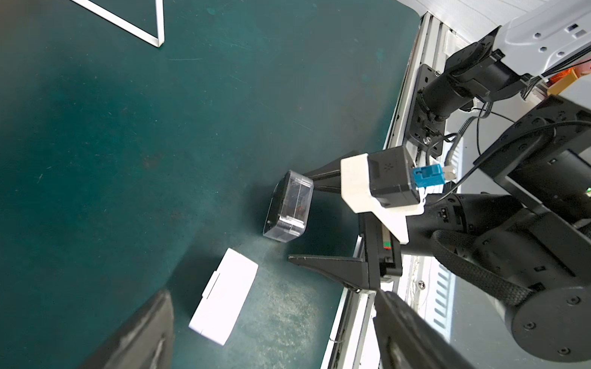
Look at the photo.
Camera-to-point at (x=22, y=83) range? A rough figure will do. 23 cm
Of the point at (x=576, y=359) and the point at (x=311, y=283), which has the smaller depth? The point at (x=576, y=359)
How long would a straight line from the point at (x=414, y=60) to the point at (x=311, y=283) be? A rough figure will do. 47 cm
